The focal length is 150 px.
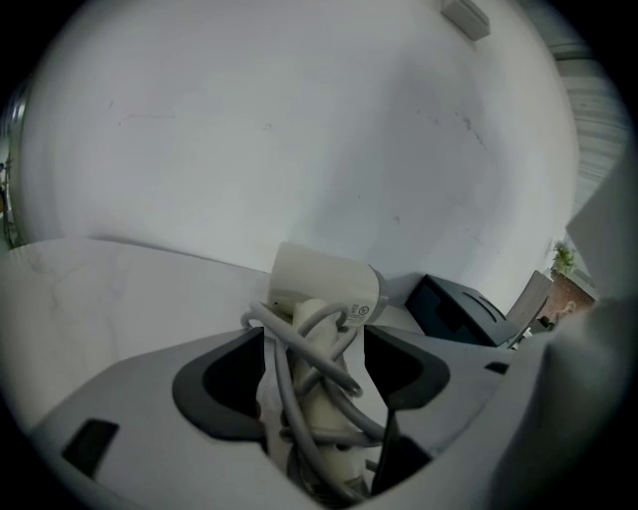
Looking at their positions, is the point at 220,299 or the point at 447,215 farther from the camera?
the point at 447,215

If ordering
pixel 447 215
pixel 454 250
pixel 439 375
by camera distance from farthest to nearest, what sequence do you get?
pixel 454 250, pixel 447 215, pixel 439 375

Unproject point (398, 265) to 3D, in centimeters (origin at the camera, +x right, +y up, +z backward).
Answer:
(12.1, -1.6, -21.6)

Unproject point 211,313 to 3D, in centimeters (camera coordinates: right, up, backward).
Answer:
(-11.7, -6.4, -13.8)

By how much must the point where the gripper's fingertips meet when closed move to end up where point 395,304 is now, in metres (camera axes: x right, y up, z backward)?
(0.131, -0.038, -0.142)

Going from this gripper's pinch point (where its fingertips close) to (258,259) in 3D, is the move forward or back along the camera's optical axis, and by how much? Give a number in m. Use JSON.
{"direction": "forward", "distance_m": 0.083}

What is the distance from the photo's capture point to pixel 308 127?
12.9cm

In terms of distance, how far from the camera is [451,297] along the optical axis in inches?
6.58

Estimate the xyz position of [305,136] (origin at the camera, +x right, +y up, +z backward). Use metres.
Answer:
(-0.014, 0.124, -0.133)

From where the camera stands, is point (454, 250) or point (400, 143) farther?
point (454, 250)

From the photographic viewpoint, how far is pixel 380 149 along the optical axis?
0.469ft

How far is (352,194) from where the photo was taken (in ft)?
0.542

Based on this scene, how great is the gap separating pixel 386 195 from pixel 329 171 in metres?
0.075

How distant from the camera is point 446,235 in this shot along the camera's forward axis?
0.655 ft

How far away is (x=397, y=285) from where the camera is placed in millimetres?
234

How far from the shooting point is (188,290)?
0.147m

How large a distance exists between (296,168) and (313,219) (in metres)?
0.060

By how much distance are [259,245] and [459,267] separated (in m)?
0.359

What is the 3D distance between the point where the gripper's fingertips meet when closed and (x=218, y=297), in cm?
13.7

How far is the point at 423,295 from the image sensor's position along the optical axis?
8.40 inches

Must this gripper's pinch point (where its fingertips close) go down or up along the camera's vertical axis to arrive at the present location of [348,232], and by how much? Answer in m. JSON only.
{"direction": "up", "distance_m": 0.081}

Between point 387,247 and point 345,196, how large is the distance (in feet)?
0.305

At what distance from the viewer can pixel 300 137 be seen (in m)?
0.134

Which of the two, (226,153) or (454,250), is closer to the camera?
(226,153)

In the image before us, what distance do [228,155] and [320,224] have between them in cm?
13.2

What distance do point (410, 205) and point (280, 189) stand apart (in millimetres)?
163

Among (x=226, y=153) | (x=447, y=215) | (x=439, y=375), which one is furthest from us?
(x=447, y=215)
